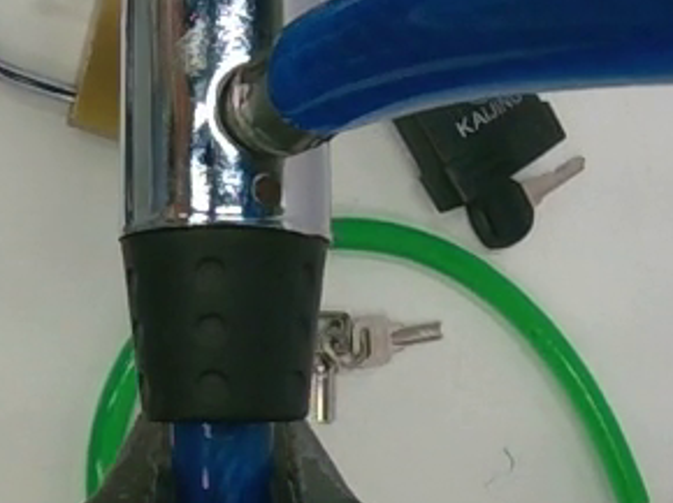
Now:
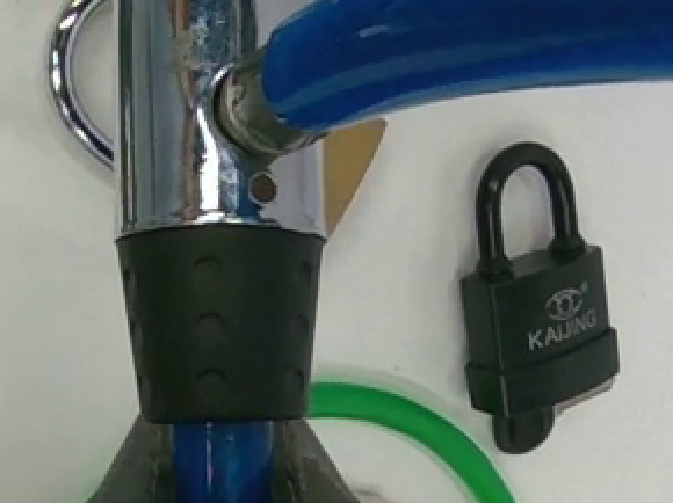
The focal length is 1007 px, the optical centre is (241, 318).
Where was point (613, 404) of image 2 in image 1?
[595, 186]
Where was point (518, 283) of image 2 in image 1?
hidden
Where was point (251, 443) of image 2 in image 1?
on the gripper
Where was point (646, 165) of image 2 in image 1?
out of view
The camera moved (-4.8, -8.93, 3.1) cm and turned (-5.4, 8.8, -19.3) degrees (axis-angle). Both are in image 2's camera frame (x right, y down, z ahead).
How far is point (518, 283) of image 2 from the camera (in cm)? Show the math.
In image 1: hidden, so can't triangulate
Depth by eye ≈ 33.1 cm
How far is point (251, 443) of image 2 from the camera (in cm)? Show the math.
In image 1: it moves with the camera, so can't triangulate
Depth by eye ≈ 11.2 cm
